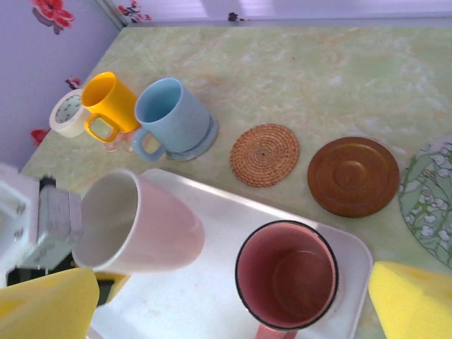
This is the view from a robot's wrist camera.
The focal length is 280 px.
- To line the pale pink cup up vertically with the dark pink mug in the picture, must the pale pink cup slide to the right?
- yes
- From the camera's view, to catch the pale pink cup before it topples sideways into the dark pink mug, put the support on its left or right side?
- right
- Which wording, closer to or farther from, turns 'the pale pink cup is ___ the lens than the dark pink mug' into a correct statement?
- closer to
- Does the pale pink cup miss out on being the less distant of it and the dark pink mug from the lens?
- no
